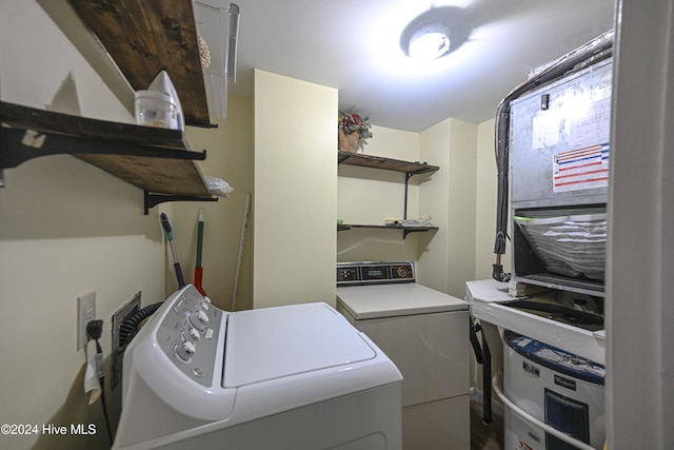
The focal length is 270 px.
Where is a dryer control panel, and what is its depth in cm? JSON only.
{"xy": [191, 334], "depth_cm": 85.3}
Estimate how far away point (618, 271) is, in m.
0.450
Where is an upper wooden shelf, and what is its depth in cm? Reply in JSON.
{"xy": [384, 163], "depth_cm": 214.5}
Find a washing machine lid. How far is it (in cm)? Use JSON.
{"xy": [290, 344], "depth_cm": 95.8}
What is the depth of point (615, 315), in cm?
45.2
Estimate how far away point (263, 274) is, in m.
1.554
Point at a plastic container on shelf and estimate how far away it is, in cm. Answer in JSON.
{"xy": [156, 110], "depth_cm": 66.5}
